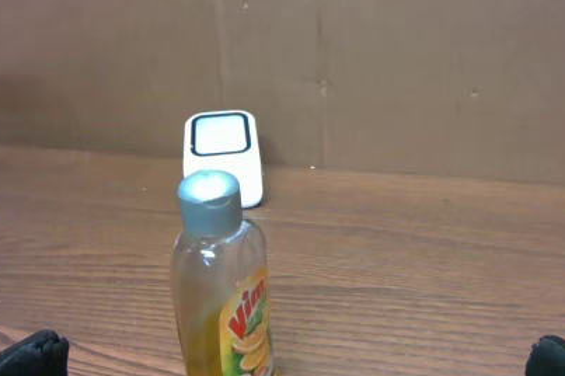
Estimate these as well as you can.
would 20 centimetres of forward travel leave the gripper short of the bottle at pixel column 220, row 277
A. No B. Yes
A

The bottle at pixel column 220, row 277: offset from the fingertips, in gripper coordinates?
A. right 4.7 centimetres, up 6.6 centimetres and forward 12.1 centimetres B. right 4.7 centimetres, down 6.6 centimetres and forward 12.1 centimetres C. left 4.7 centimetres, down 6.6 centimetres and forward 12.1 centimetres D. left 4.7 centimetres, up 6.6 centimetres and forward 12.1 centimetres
C

